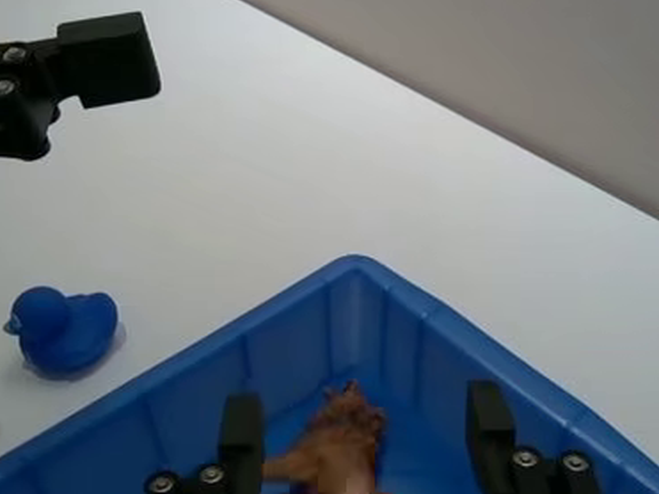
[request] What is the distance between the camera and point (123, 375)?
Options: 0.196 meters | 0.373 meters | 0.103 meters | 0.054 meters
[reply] 0.373 meters
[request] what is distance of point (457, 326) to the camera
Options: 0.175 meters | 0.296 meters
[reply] 0.296 meters
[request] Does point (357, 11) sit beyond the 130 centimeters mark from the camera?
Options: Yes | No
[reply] No
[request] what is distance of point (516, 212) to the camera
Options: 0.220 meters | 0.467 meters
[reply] 0.467 meters
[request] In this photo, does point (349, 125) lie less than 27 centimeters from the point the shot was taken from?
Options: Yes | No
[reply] No
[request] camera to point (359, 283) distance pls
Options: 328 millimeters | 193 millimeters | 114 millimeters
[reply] 328 millimeters
